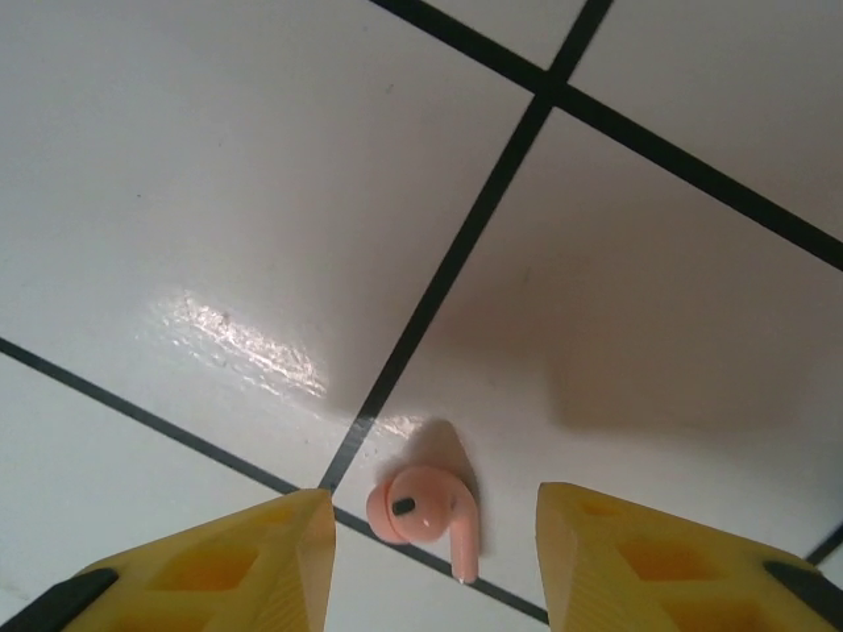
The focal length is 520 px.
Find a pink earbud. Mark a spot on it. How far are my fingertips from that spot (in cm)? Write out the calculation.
Where the fingertips would meet: at (432, 513), depth ~ 9.3 cm
Pink earbud: at (422, 507), depth ~ 10.2 cm
Ahead = object depth - fingertip depth = 10.2 - 9.3 = 0.9 cm
Right of the fingertips ~ -0.2 cm
Down from the fingertips ~ 0.2 cm
Straight-line distance = sqrt(ahead**2 + right**2 + down**2) = sqrt(0.9**2 + (-0.2)**2 + 0.2**2) = 0.9 cm
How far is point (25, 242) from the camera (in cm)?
10.7
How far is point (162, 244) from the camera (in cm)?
10.4
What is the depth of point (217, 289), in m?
0.106
